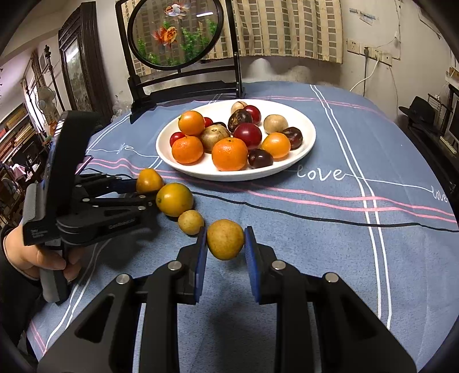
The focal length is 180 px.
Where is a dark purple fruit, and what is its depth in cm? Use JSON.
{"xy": [260, 158], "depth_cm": 20.1}
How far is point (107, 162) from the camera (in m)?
0.312
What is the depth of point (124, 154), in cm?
29.2
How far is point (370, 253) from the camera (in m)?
0.120
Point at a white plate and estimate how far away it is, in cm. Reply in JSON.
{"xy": [219, 112], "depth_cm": 35.2}
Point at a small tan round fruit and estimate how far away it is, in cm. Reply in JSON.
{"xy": [225, 235], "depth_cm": 10.6}
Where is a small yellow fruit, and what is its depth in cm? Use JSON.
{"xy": [174, 198], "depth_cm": 17.3}
